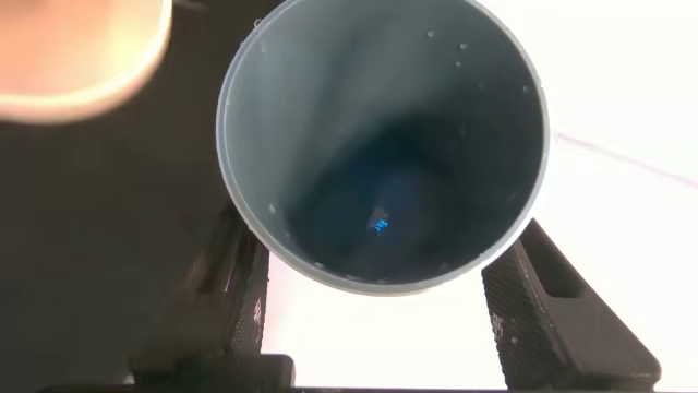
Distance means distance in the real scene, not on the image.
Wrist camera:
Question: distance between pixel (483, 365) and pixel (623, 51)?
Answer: About 387 millimetres.

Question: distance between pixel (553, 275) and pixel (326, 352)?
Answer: About 318 millimetres.

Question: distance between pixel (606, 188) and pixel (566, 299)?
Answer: About 452 millimetres.

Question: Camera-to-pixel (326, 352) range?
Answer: About 361 millimetres.

